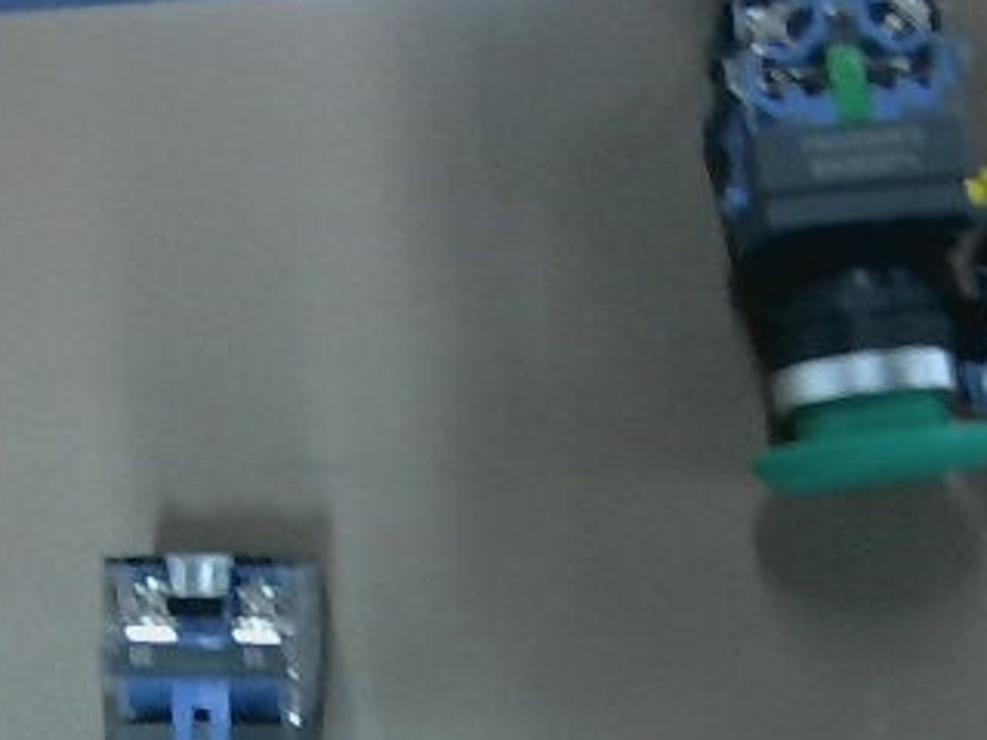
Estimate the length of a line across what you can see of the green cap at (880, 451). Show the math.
Real size ≈ 1.4 cm
Opposite edges: (873, 394), (885, 483)
Size in pixels = √((885 − 873)² + (483 − 394)²) = 90 px
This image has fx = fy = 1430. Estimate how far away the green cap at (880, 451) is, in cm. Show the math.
Distance = focal length × real size ÷ size in pixels = 1430 × 1.4 ÷ 90 = 22.2 cm
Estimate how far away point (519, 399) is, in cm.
24.6
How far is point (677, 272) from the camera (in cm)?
24.5
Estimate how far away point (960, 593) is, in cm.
24.7
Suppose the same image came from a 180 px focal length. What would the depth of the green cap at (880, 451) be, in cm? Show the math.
Distance = focal length × real size ÷ size in pixels = 180 × 1.4 ÷ 90 = 2.8 cm
